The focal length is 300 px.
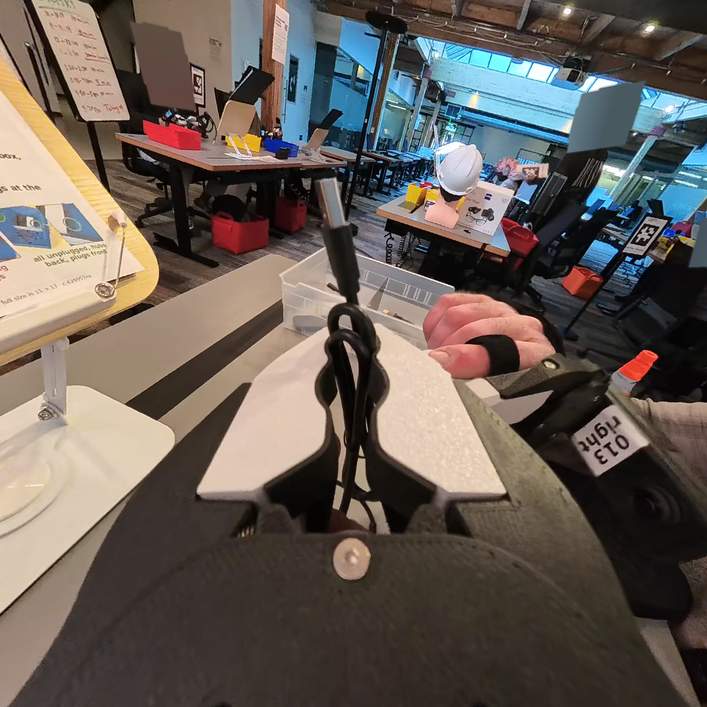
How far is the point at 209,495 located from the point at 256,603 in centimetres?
2.5

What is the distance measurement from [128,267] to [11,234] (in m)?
0.067

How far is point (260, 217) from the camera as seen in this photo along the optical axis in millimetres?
2716

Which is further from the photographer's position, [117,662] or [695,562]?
[695,562]

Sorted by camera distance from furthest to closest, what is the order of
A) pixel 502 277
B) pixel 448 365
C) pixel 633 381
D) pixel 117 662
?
pixel 502 277 > pixel 633 381 > pixel 448 365 > pixel 117 662

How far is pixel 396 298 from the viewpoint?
0.647 m

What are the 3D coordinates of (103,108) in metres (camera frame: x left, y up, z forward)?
(0.945, 0.925, 1.121)

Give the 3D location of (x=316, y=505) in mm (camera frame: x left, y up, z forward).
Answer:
(38, -152, 298)

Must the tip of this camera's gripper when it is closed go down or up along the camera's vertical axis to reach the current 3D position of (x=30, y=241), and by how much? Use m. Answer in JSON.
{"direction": "up", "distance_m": 0.067}

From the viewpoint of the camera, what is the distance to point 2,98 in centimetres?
21.6

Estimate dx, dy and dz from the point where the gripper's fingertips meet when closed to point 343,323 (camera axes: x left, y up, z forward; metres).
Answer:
(0.010, 0.016, 0.123)

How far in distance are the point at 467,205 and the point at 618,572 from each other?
1.884m

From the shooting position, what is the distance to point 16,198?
0.205 m

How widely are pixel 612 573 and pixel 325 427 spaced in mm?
61

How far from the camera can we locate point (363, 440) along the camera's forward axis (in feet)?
0.444

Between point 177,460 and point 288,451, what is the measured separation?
26 mm

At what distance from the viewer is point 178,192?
2.082 meters

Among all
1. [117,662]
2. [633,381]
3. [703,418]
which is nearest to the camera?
[117,662]

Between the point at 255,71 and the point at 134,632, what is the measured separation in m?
2.684

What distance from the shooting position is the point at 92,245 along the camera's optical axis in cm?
23.5

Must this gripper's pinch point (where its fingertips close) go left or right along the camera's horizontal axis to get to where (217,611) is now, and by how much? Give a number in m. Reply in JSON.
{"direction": "left", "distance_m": 0.020}

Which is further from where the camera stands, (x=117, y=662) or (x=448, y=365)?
(x=448, y=365)

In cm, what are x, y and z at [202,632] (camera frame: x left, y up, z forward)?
(2.1, -3.9, 4.2)

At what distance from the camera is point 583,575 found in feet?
0.165

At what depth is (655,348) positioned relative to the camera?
6.481 feet

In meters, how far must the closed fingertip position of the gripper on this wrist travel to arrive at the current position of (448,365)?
0.058

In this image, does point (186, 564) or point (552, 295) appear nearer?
point (186, 564)
